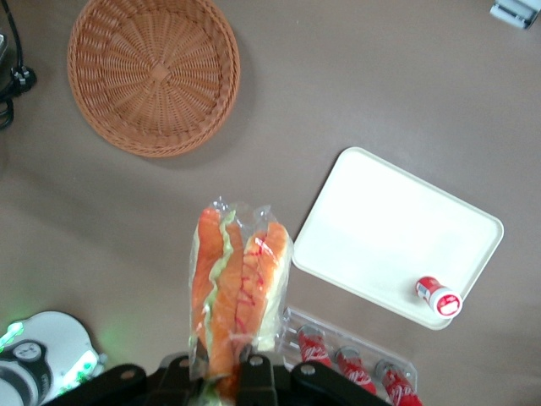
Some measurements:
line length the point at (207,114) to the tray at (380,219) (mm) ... 390
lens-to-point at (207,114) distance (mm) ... 595
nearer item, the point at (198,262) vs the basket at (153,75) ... point at (198,262)
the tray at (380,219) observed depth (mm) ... 654
